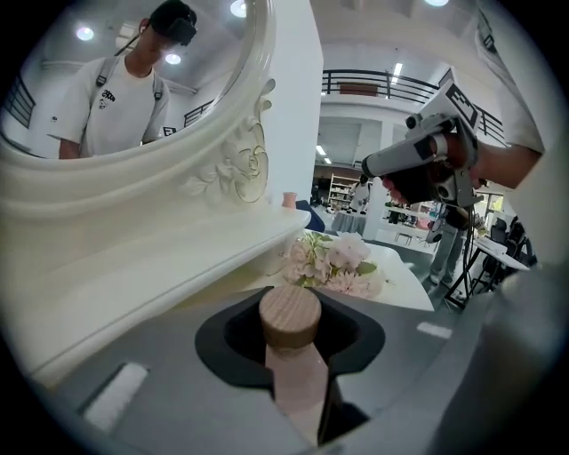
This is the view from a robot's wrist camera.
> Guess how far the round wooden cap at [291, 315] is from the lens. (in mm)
63 mm
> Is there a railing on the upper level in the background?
Yes, there is.
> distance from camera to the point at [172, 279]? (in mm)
85 mm
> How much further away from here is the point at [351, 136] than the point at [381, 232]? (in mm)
401 mm
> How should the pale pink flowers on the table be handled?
Gently, without crushing the petals.
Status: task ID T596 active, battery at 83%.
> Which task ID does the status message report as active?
The active task ID is T596.
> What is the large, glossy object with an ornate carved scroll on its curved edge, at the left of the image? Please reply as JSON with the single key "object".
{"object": "mirror frame"}
